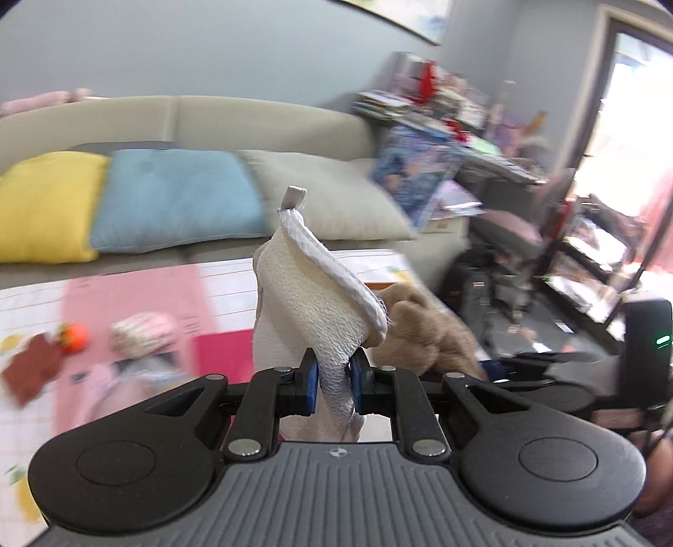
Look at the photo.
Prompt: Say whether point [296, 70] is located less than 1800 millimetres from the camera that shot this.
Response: yes

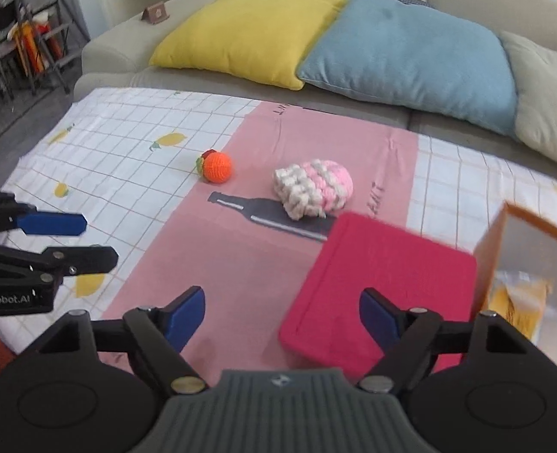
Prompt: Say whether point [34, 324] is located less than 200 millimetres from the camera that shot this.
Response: no

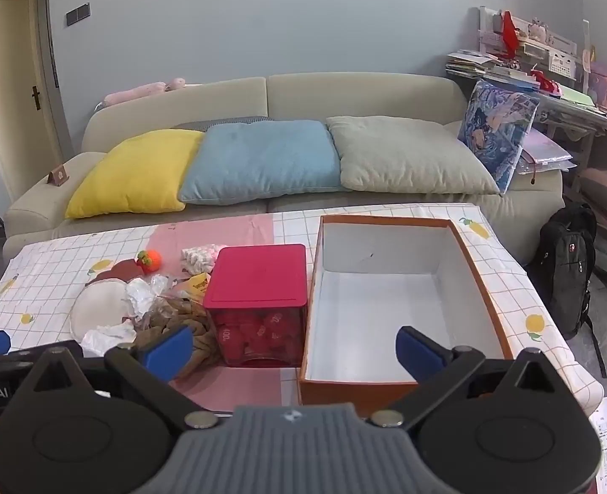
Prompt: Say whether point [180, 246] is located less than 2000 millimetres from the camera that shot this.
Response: yes

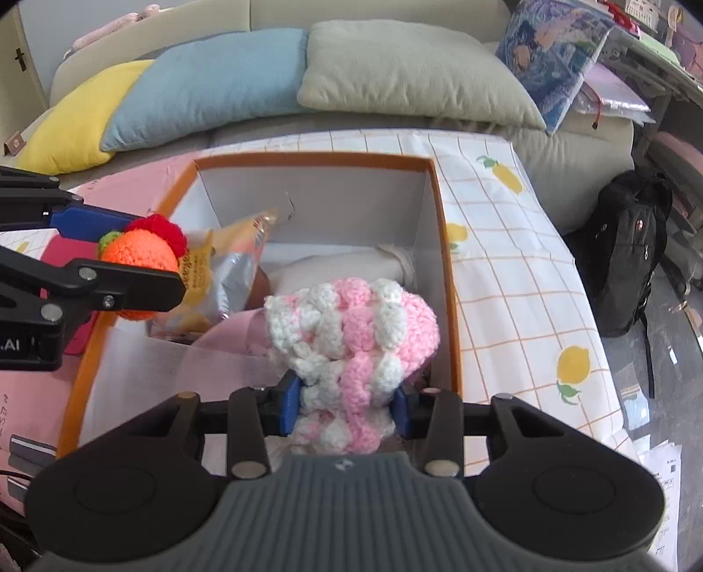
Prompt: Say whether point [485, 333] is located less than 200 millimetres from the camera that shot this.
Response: no

